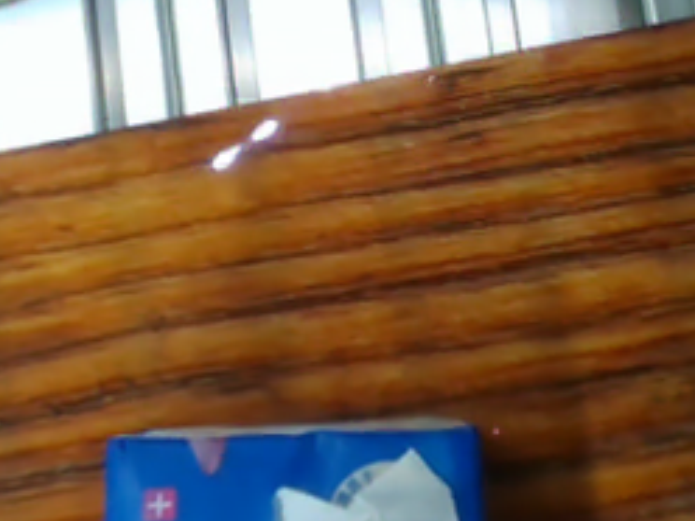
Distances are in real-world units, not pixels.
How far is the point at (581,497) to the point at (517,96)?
about 116 mm
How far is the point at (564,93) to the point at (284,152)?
about 84 mm
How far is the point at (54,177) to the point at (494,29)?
about 137 mm
